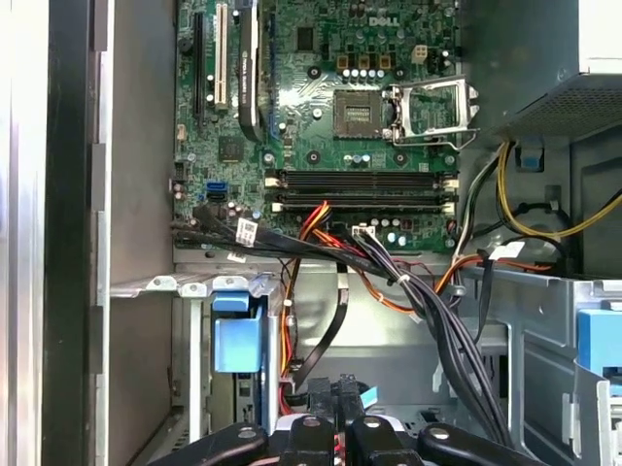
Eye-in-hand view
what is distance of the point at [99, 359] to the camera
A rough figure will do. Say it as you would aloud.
Eighteen centimetres.
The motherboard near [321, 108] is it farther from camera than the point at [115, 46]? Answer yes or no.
Yes.
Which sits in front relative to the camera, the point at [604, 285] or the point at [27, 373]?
The point at [604, 285].
